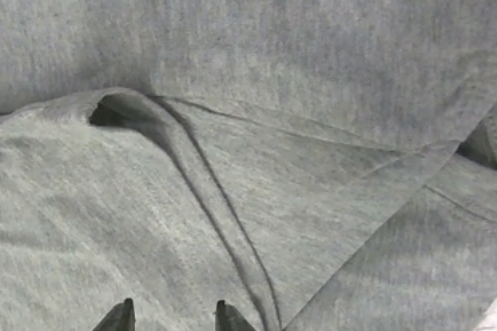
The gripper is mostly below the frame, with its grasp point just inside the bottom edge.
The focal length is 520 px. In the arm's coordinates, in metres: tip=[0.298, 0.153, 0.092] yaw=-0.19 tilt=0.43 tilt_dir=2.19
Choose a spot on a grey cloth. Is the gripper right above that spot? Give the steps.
Grey cloth: pixel (32, 124)
Going straight down, the gripper lands at: (238, 187)
Offset right in the image: about -0.090 m
Offset up in the image: about 0.018 m
Image right, in the arm's axes = (cos(yaw), sin(yaw)) = (cos(-0.19), sin(-0.19)) = (0.982, -0.189)
Image up, in the arm's axes = (-sin(yaw), cos(yaw)) = (0.189, 0.982)
Move = offset right * image right + offset up * image up = -0.090 * (0.982, -0.189) + 0.018 * (0.189, 0.982) = (-0.085, 0.035) m
Target = tip + move = (0.298, 0.153) + (-0.085, 0.035) = (0.213, 0.188) m
Length of the move = sqrt((-0.085)^2 + 0.035^2) = 0.092 m
Lined up (within 0.02 m)? 0.092 >= 0.02, so no
